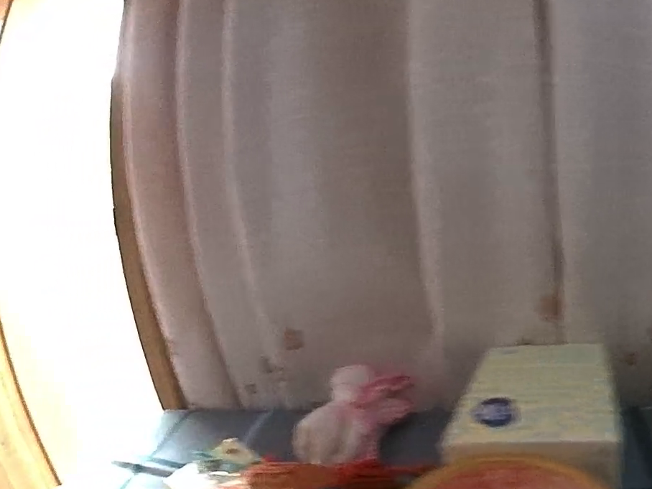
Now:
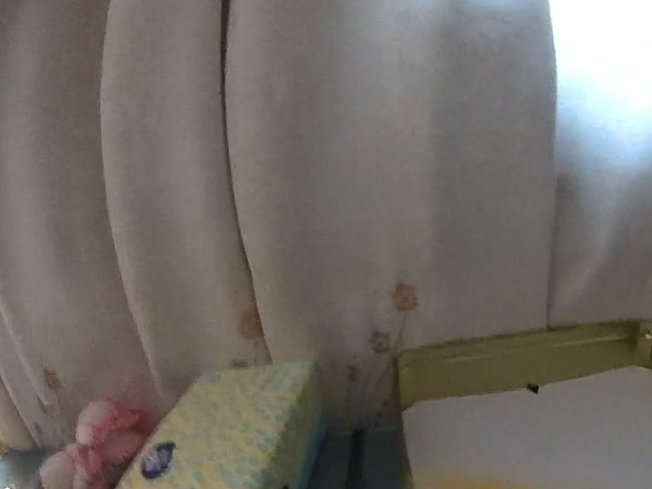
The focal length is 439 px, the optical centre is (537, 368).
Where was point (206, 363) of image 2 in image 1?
[494, 339]
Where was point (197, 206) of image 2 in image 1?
[516, 196]
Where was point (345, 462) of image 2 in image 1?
[629, 431]
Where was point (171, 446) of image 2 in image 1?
[506, 401]
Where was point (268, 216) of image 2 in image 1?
[585, 216]
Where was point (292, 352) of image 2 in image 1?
[586, 335]
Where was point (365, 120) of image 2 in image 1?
out of view
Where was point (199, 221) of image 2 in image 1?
[516, 210]
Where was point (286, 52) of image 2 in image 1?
[608, 80]
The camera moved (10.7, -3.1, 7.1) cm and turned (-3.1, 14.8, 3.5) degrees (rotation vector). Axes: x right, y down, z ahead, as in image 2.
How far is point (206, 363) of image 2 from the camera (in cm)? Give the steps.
Same point in image 1: (494, 339)
Lens distortion: too large to triangulate
Estimated depth ~ 23.6 cm
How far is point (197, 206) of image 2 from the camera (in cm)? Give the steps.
Same point in image 1: (516, 196)
Lens distortion: too large to triangulate
Estimated depth ~ 18.6 cm
